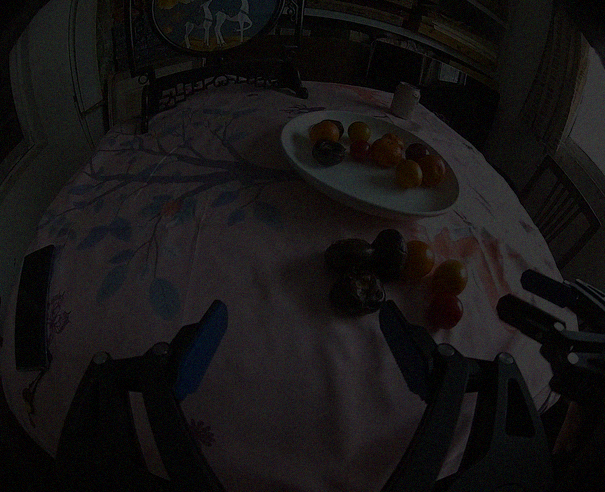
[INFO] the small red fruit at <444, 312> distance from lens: 16.1 cm
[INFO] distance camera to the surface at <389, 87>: 231.4 cm
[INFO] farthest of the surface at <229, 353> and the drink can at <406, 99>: the drink can at <406, 99>
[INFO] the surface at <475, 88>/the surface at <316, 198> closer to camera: the surface at <316, 198>
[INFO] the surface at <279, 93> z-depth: 49.7 cm
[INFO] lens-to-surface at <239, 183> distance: 26.2 cm
